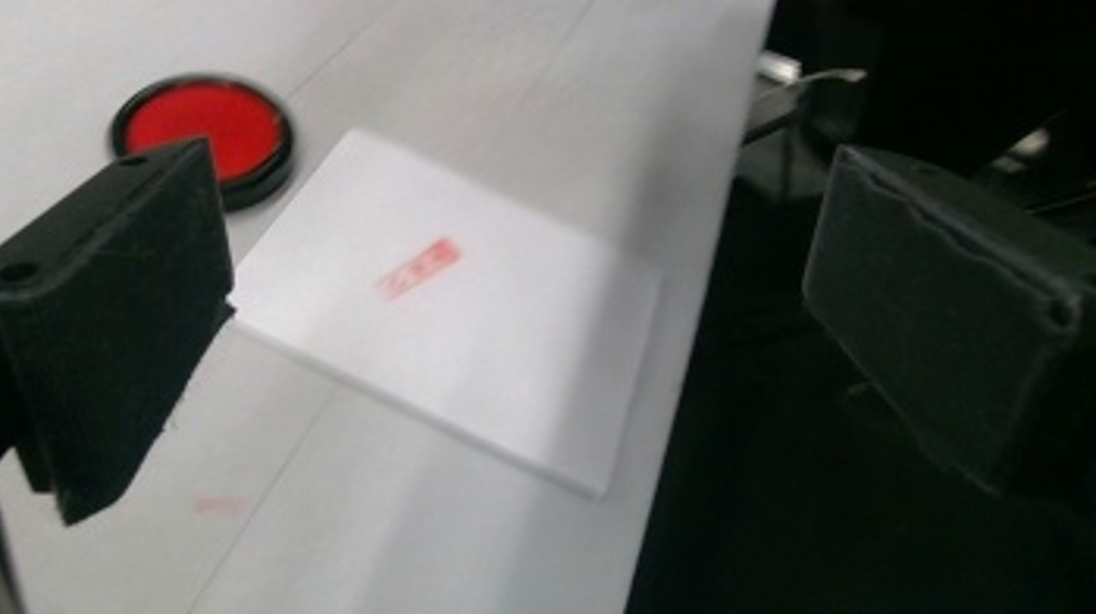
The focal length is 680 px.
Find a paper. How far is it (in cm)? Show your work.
Pixel: (474, 311)
Opposite edges: (279, 220), (633, 387)
Apparent size = √((633 − 279)² + (387 − 220)²) = 391 px
Actual size ≈ 14.6 cm
Distance from the camera = focal length × actual size ÷ apparent size = 680 × 14.6 ÷ 391 = 25.4 cm
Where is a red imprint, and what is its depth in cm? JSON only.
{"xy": [443, 252], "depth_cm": 26.6}
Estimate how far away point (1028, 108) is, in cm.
38.5
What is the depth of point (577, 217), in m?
0.29
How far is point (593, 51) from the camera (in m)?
0.38
